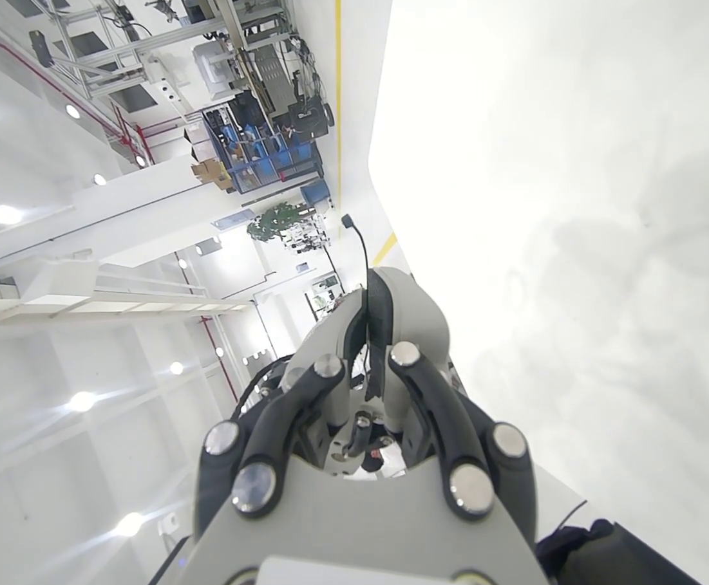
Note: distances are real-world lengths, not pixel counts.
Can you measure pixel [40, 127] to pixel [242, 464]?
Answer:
That's roughly 6.564 m.
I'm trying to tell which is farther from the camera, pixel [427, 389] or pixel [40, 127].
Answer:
Pixel [40, 127] is farther.
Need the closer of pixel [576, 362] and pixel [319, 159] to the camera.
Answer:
That's pixel [576, 362].
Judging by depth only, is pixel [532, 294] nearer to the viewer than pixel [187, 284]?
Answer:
yes
